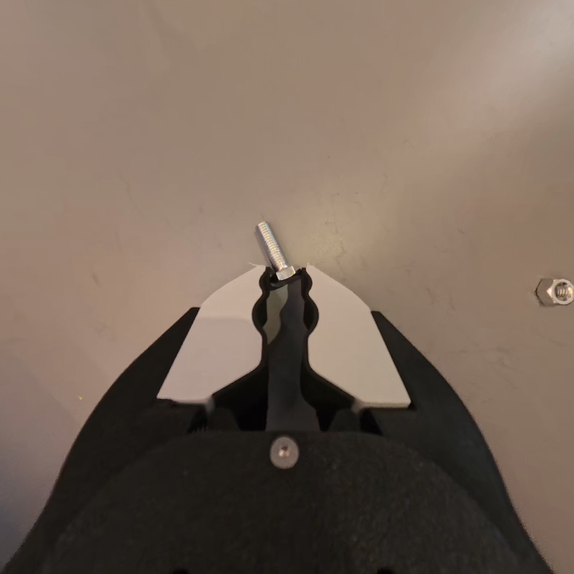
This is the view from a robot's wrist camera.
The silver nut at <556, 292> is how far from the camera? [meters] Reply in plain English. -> Measured from the camera, the silver nut at <556, 292> is 0.154 meters away.
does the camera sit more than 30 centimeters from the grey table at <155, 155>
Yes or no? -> No
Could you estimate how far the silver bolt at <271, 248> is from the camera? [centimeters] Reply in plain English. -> The camera sees the silver bolt at <271, 248> at a depth of 13.8 centimeters.
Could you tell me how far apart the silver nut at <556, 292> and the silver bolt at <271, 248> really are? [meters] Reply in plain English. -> Measured in 3D, the distance from the silver nut at <556, 292> to the silver bolt at <271, 248> is 0.184 meters.
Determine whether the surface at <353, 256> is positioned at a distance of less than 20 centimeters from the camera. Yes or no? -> Yes
